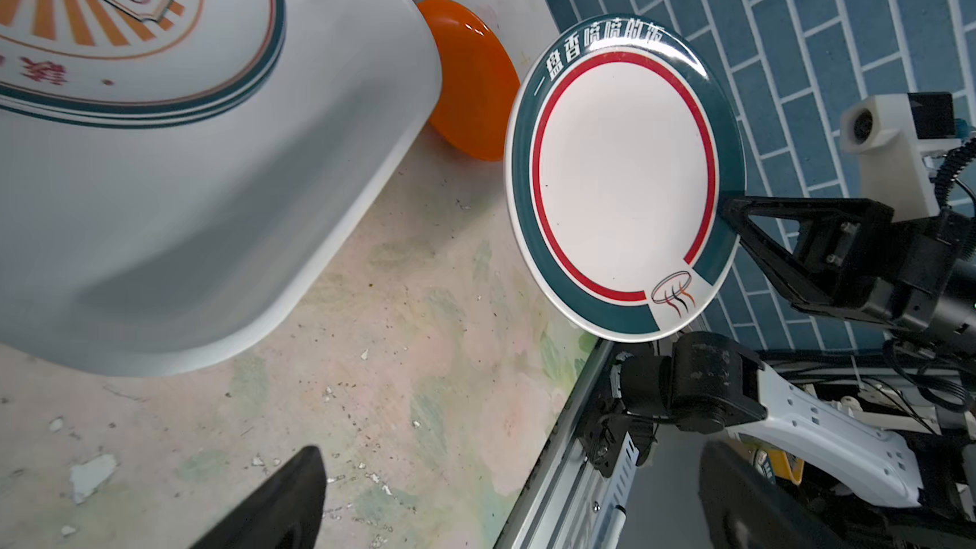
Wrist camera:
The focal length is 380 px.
Relative to the green-rimmed plate at (625, 166), tell me if the orange plate at (474, 75) is right or left in the image.
left

If the gripper were moved 0.9 m forward, would its fingertips stop short of the orange plate at (474, 75)?
no

which direction in depth does the green-rimmed plate at (625, 166) travel to get to the orange plate at (474, 75): farther from the camera or closer to it?
farther

Relative to the photo, should the green-rimmed plate at (625, 166) be pushed down or up so it arrives at the orange plate at (474, 75)?
up

